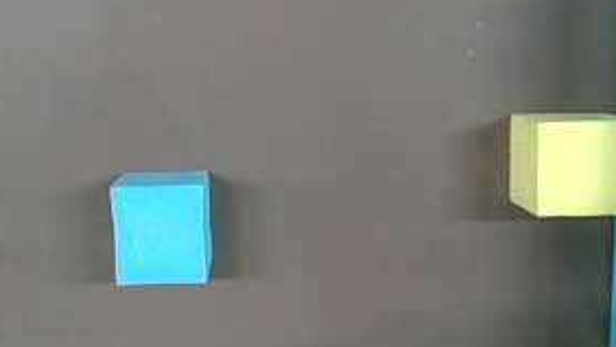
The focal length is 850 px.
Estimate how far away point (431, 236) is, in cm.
58.7
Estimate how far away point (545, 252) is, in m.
0.588
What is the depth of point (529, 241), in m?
0.587
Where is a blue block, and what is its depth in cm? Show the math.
Pixel: (158, 206)
Opposite edges: (115, 229), (211, 227)
Size in the image = √((211 − 115)² + (229 − 227)²) = 96 px
Physical size ≈ 6.0 cm
Distance from the camera = focal length × physical size ÷ size in the image = 850 × 6.0 ÷ 96 = 53.1 cm
